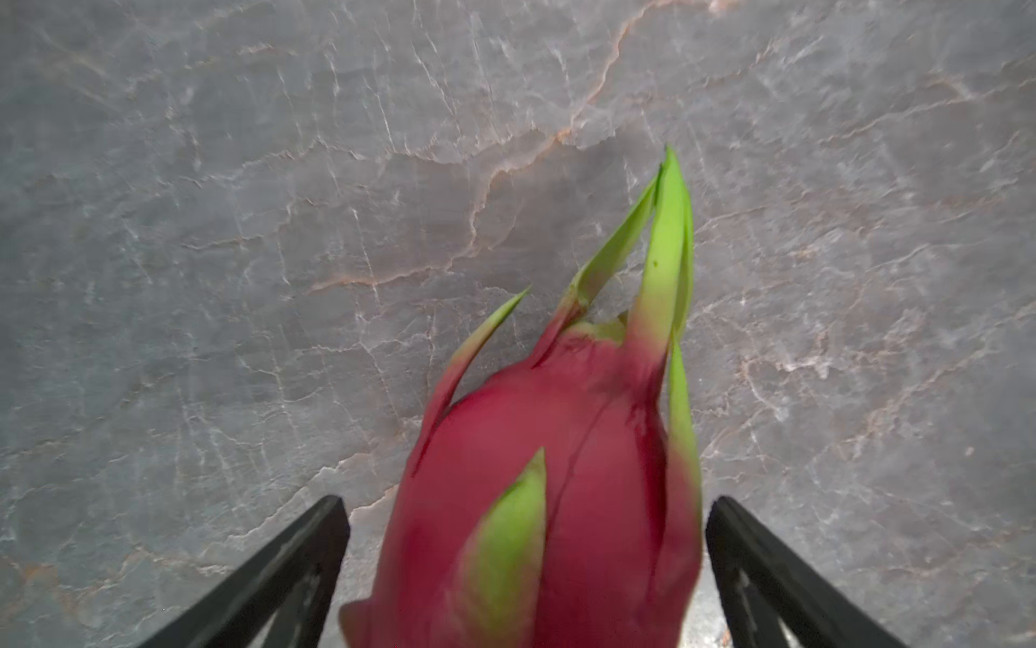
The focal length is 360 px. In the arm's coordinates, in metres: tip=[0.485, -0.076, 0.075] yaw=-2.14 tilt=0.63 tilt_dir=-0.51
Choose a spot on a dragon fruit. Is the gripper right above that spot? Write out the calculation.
Dragon fruit: pixel (541, 545)
Where the gripper would land: (521, 522)
Offset right in the picture ≈ 0.005 m
Offset up in the picture ≈ 0.003 m
Picture right, in the arm's axes = (cos(yaw), sin(yaw)) = (cos(-2.14), sin(-2.14)) = (-0.539, -0.842)
Picture up, in the arm's axes = (-sin(yaw), cos(yaw)) = (0.842, -0.539)
Move = offset right · picture right + offset up · picture up = 0.005 · (-0.539, -0.842) + 0.003 · (0.842, -0.539) = (0.000, -0.006) m
Target = tip + move = (0.485, -0.076) + (0.000, -0.006) = (0.485, -0.082) m
Distance to move = √(0.000² + (-0.006)²) = 0.006 m
Lined up (within 0.02 m)? 0.006 < 0.02, so yes
